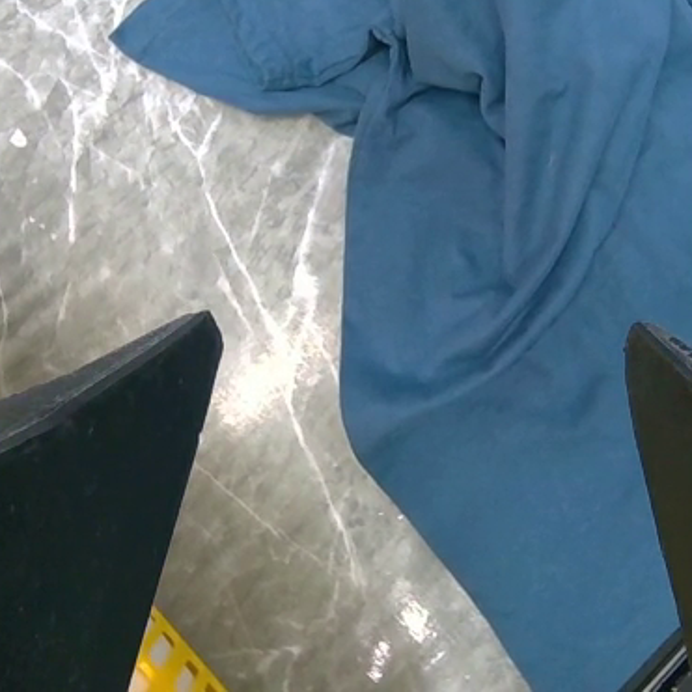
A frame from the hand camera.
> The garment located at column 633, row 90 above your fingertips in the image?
yes
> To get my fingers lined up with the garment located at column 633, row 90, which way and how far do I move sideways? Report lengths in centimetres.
right: 9.8 centimeters
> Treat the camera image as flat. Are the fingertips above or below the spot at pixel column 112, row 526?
above
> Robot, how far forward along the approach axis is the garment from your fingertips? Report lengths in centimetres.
22.1 centimeters
